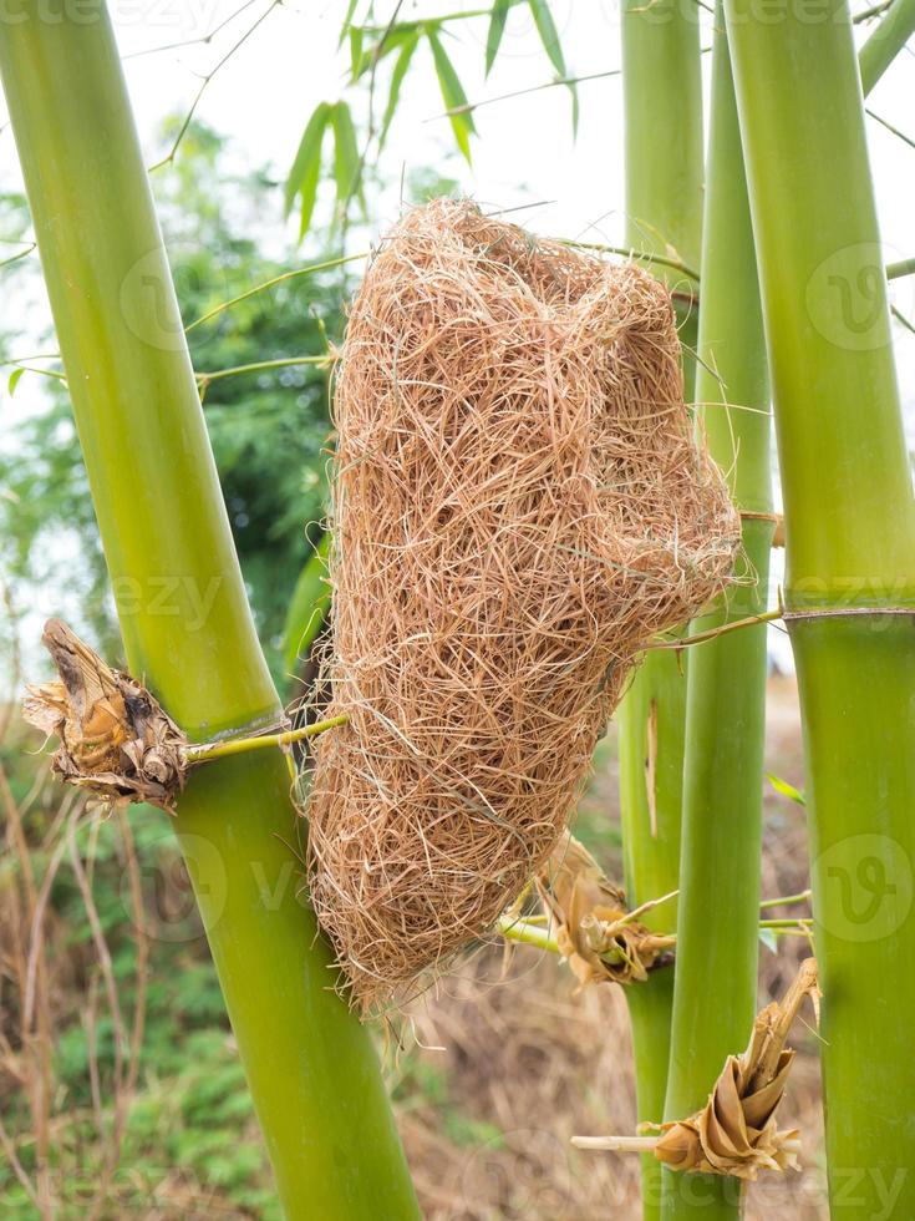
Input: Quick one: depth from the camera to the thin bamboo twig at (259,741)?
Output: Approximately 44.3 cm.
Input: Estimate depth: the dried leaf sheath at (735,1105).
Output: 46.3 cm or so.
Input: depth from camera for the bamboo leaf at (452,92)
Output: Approximately 72.9 cm.
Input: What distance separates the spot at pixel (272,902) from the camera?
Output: Close to 46.0 cm.
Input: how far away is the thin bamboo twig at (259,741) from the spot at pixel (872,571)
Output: My estimate is 15.9 cm.
